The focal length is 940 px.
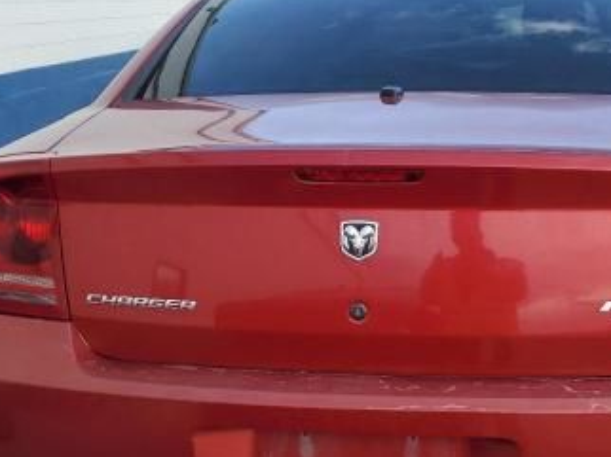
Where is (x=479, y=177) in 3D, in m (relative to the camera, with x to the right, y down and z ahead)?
(0.30, -0.09, 1.62)

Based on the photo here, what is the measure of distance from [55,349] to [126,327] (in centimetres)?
15

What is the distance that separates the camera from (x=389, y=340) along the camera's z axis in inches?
65.6

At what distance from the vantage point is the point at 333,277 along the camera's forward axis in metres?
1.68

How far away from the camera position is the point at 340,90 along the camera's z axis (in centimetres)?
231

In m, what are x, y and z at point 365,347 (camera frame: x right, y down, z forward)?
(0.11, 0.22, 1.68)

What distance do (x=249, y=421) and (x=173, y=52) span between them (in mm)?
1338

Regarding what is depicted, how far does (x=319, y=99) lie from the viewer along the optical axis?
7.21ft

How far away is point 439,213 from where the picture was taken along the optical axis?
1.64 m

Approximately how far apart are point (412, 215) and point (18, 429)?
2.90 feet

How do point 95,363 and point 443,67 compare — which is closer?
point 95,363

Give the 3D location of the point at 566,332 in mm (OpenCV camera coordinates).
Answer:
(460, 183, 1613)

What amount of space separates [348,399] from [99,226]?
57 cm

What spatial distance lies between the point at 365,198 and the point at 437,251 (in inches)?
6.3

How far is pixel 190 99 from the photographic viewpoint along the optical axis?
2.37 meters

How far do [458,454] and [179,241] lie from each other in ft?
2.10

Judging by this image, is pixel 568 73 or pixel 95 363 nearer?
pixel 95 363

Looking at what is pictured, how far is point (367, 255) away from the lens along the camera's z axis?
166cm

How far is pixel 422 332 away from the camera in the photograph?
165 centimetres

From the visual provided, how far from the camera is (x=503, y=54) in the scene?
8.03ft

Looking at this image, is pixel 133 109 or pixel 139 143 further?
pixel 133 109
